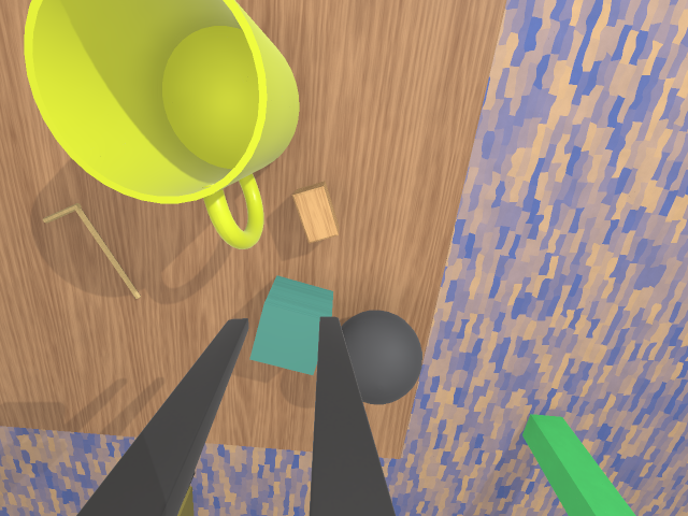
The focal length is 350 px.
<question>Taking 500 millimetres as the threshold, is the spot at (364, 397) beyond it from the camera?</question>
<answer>no</answer>
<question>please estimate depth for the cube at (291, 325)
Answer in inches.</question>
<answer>about 9.2 inches</answer>
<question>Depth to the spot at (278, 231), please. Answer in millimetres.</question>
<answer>about 258 millimetres</answer>
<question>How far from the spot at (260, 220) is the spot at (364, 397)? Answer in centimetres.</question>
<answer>about 13.4 centimetres</answer>
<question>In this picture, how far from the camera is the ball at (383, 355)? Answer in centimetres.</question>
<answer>about 22.5 centimetres</answer>
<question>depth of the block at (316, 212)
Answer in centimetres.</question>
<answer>about 22.7 centimetres</answer>
